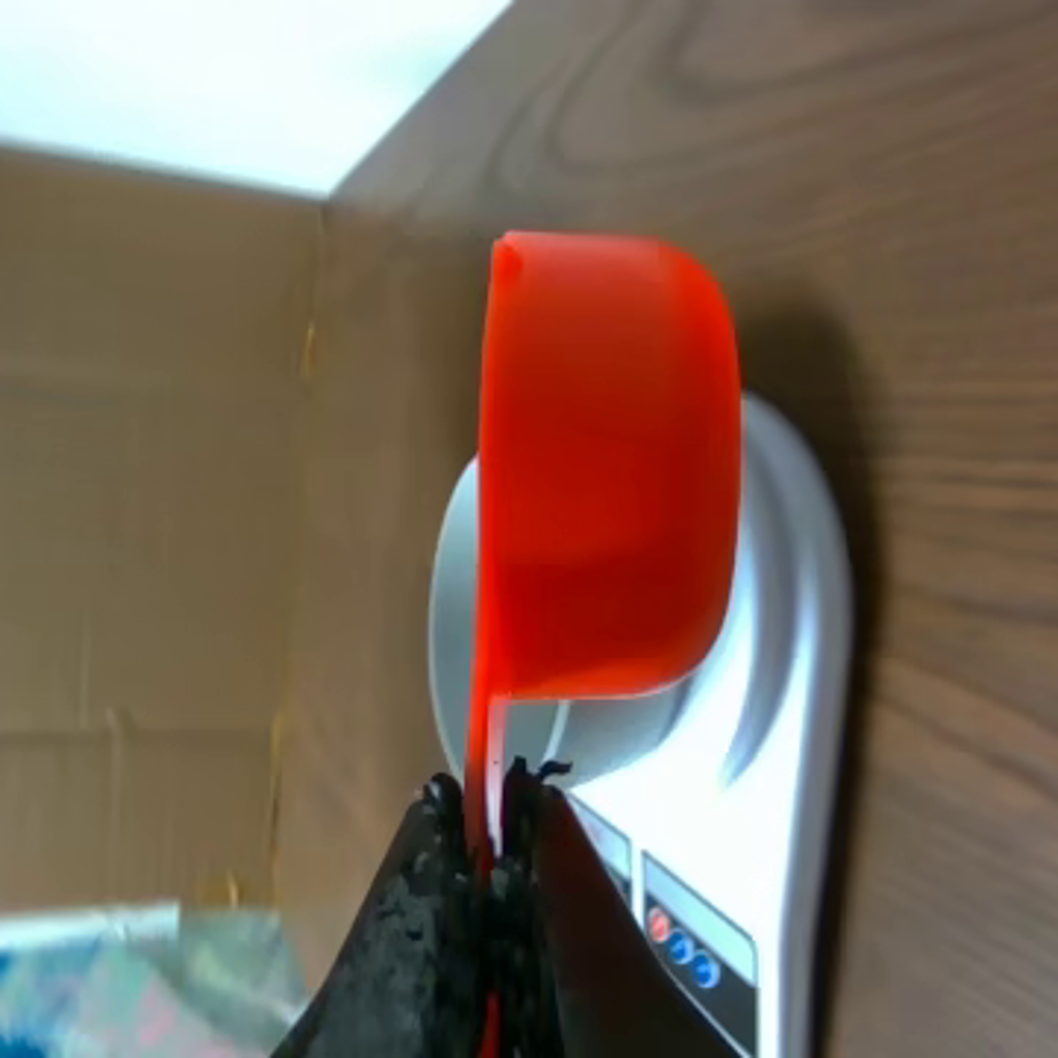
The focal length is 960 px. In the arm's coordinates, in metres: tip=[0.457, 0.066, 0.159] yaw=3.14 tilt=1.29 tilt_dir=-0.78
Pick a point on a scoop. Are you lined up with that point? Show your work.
Scoop: at (609, 348)
Where the gripper would land if lowered straight down: right of the image
Gap right in the image ≈ 0.011 m (measured parallel to the ground, though from here the point appears left of the landing spot)
Gap up in the image ≈ 0.056 m
Image right, in the arm's axes = (cos(yaw), sin(yaw)) = (cos(3.14), sin(3.14)) = (-1.000, 0.002)
Image up, in the arm's axes = (-sin(yaw), cos(yaw)) = (-0.002, -1.000)
Move = gap right × image right + gap up × image up = 0.011 × (-1.000, 0.002) + 0.056 × (-0.002, -1.000) = (-0.011, -0.056) m
Target = tip + move = (0.457, 0.066) + (-0.011, -0.056) = (0.446, 0.010) m
Length of the move = √((-0.011)² + (-0.056)²) = 0.057 m
Lined up (within 0.02 m)? 0.057 ≥ 0.02, so no
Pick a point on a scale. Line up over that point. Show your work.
Scale: at (709, 812)
Where the gripper would land if lowered straight down: right of the image
Gap right in the image ≈ -0.166 m
Gap up in the image ≈ 0.010 m
Image right, in the arm's axes = (cos(yaw), sin(yaw)) = (cos(3.14), sin(3.14)) = (-1.000, 0.002)
Image up, in the arm's axes = (-sin(yaw), cos(yaw)) = (-0.002, -1.000)
Move = gap right × image right + gap up × image up = -0.166 × (-1.000, 0.002) + 0.010 × (-0.002, -1.000) = (0.166, -0.010) m
Target = tip + move = (0.457, 0.066) + (0.166, -0.010) = (0.623, 0.056) m
Length of the move = √(0.166² + (-0.010)²) = 0.166 m
Lined up to begin with (within 0.02 m)? 0.166 ≥ 0.02, so no
